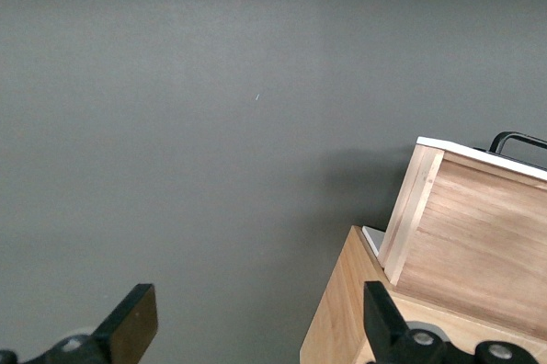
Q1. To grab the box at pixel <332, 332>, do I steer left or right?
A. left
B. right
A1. B. right

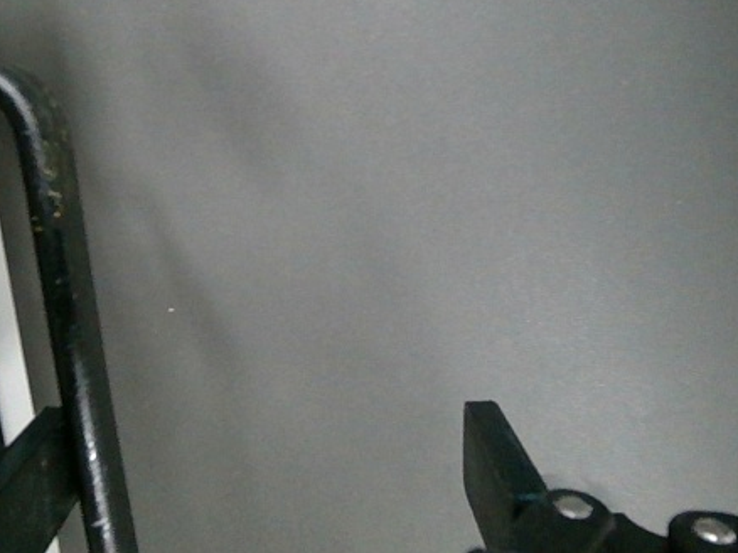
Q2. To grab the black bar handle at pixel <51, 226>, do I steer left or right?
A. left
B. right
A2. A. left

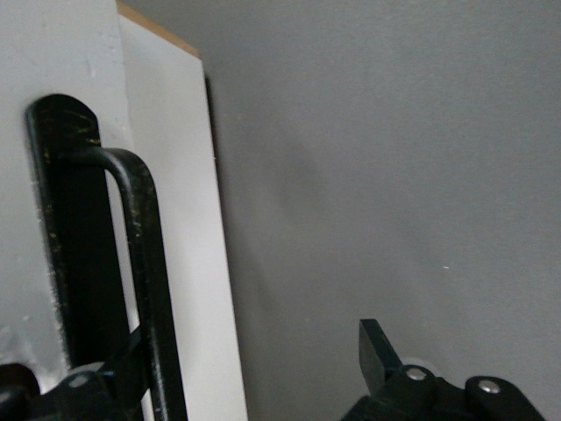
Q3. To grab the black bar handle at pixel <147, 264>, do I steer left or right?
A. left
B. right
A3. A. left

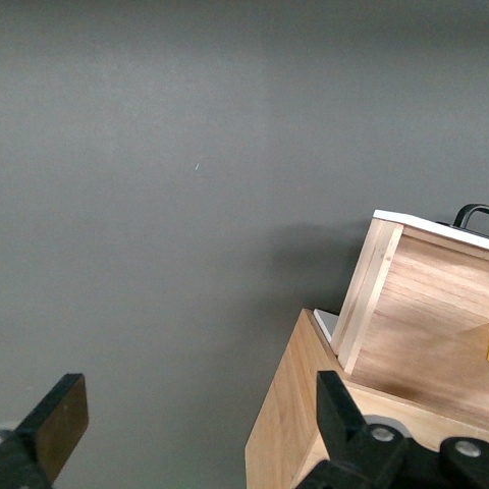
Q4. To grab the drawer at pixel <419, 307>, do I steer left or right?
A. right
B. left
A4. A. right

